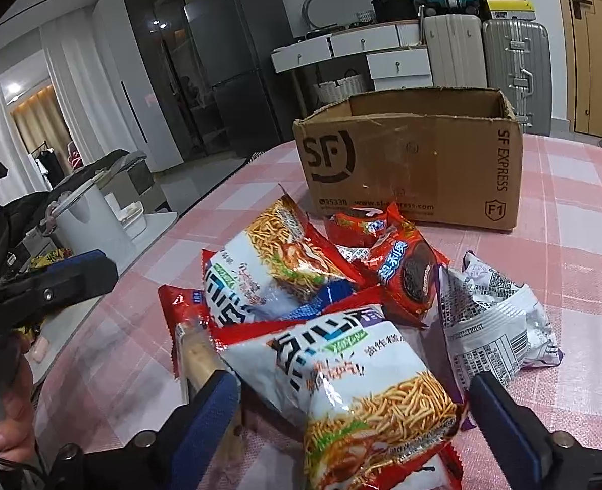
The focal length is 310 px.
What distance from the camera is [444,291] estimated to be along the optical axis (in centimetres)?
16.3

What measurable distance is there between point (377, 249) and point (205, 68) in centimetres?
288.0

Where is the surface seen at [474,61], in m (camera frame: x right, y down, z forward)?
(0.933, -1.134, 1.385)

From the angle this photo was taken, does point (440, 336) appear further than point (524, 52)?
No

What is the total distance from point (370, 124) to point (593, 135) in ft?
8.48

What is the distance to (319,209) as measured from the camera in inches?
14.11

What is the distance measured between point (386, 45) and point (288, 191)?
1.76m

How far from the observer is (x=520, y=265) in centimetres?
21.5

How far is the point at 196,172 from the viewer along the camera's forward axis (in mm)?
3060

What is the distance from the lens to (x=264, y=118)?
2432 millimetres

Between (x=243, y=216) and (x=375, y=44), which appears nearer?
(x=243, y=216)

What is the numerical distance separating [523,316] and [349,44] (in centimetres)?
214.8

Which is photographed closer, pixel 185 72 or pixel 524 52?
pixel 524 52

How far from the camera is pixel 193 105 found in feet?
9.39

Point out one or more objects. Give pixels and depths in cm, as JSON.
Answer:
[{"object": "open box", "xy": [409, 155], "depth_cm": 26.0}]

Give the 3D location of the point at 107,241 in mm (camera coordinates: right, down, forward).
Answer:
(-524, -30, 719)

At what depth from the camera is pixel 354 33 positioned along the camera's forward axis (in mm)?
1688

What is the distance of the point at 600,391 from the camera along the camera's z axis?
10.8cm
